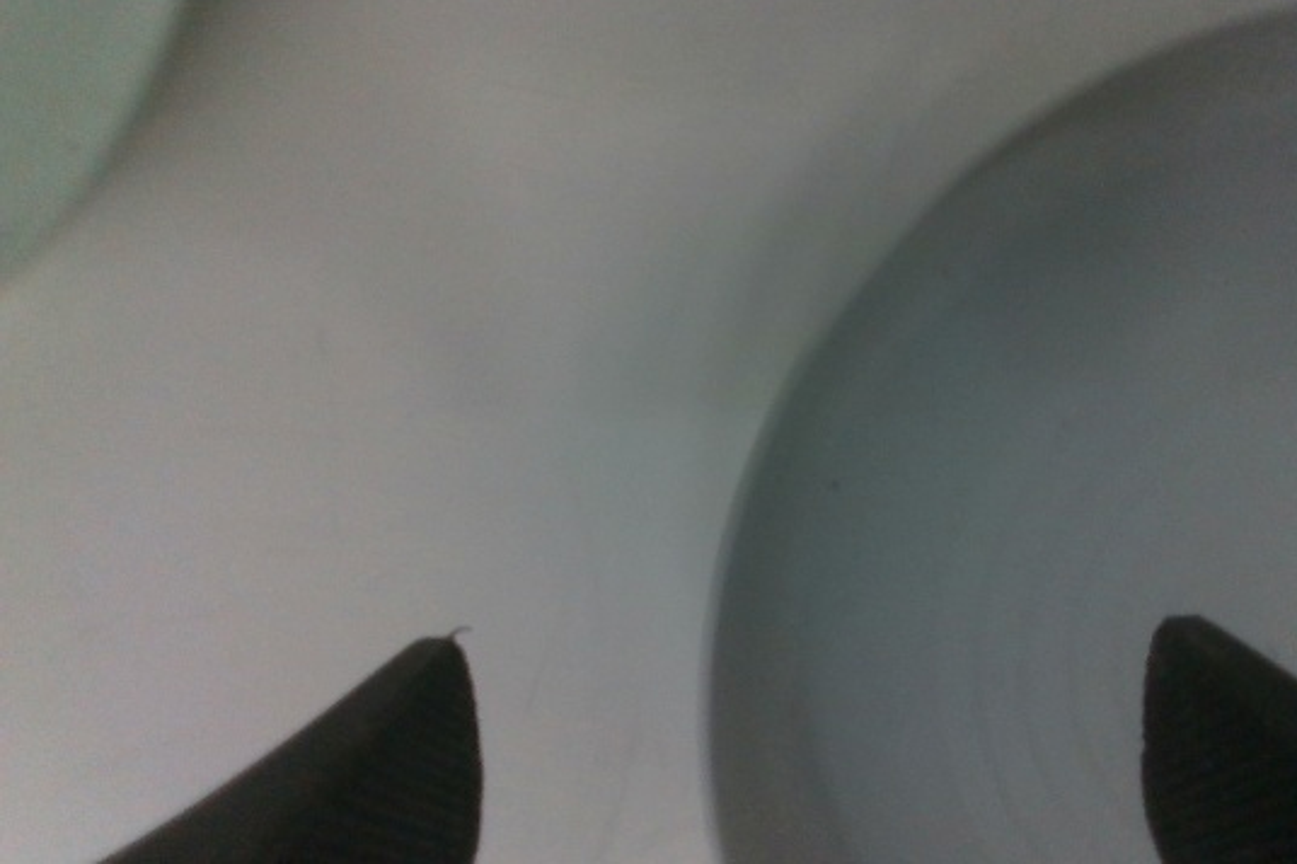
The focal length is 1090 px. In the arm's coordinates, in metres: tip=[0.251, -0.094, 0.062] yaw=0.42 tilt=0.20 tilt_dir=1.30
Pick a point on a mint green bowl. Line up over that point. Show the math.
Mint green bowl: pixel (68, 90)
Spot straight below the gripper: (756, 559)
Gap right in the image ≈ -0.090 m
Gap up in the image ≈ 0.072 m
Image right, in the arm's axes = (cos(yaw), sin(yaw)) = (cos(0.42), sin(0.42)) = (0.913, 0.408)
Image up, in the arm's axes = (-sin(yaw), cos(yaw)) = (-0.408, 0.913)
Move = gap right × image right + gap up × image up = -0.090 × (0.913, 0.408) + 0.072 × (-0.408, 0.913) = (-0.112, 0.029) m
New position = tip + move = (0.251, -0.094) + (-0.112, 0.029) = (0.139, -0.065) m
Length of the move = √((-0.112)² + 0.029²) = 0.116 m
Already lined up (within 0.02 m)? 0.116 ≥ 0.02, so no
